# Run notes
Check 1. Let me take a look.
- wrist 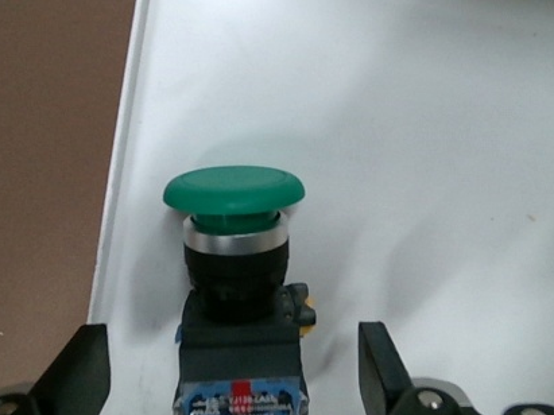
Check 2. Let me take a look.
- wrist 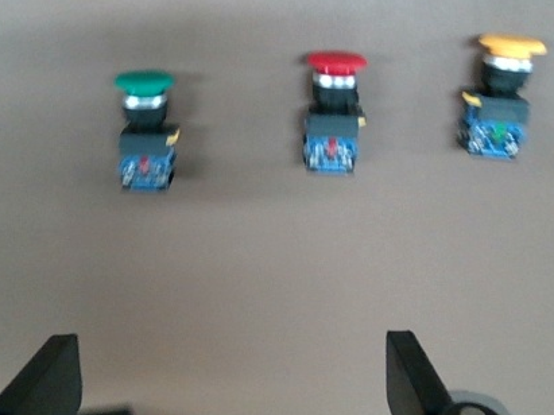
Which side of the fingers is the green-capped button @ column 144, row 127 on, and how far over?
Roughly 0.069 metres to the left.
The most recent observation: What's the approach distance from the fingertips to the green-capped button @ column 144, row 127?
Around 0.194 metres to go.
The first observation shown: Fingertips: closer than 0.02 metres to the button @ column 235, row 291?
no
